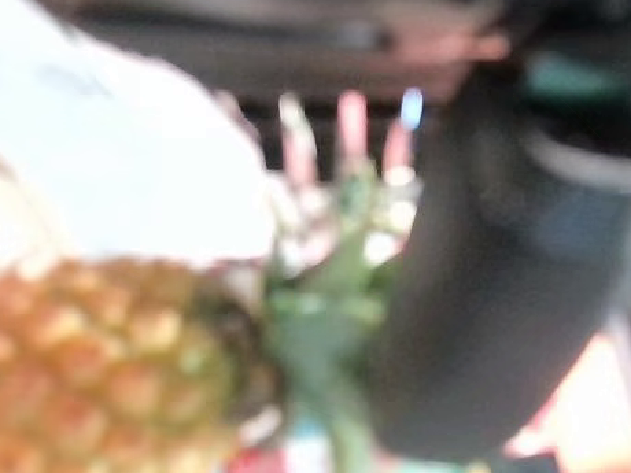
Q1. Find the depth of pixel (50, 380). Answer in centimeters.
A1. 7.9 cm

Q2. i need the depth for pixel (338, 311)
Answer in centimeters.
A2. 9.8 cm

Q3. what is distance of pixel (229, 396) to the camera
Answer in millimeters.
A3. 93 mm

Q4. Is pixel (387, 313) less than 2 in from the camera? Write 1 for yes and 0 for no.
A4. 0

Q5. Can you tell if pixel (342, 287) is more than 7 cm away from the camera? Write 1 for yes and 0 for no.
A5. 1

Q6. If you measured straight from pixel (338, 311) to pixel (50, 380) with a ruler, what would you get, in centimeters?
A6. 5.5 cm

